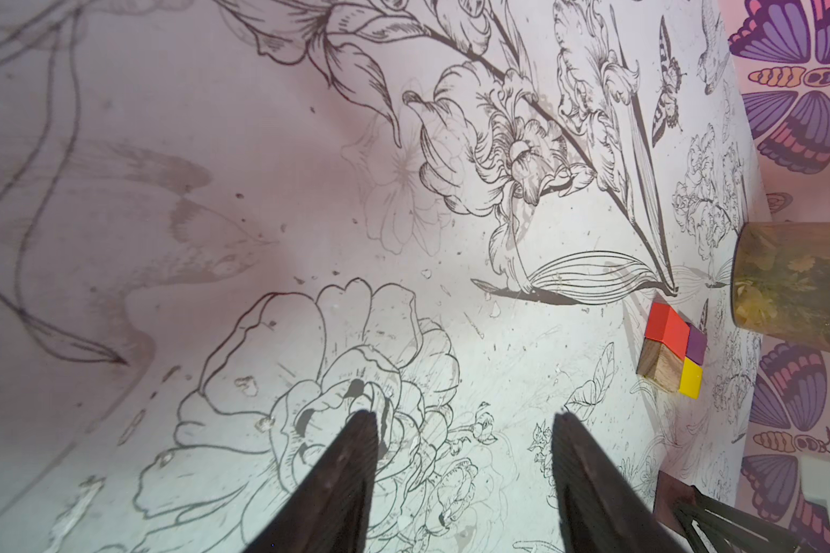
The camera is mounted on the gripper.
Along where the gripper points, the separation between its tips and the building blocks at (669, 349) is 0.17 m.
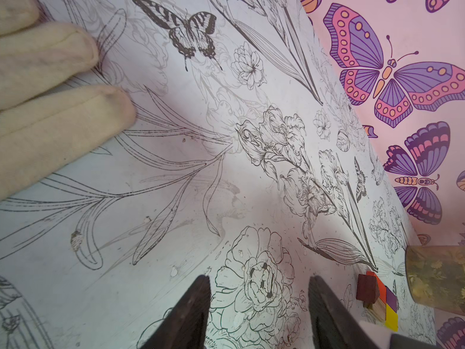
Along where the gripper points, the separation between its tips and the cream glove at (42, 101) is 0.06 m.
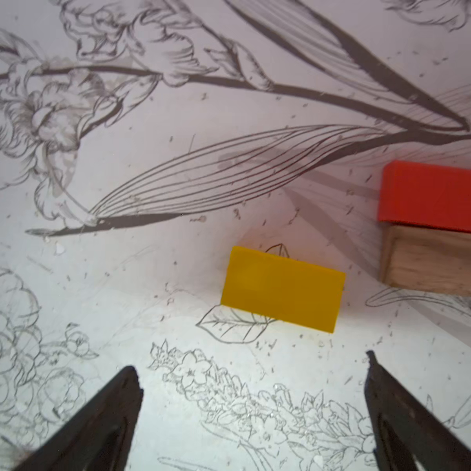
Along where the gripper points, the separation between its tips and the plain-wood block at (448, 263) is 0.05 m.
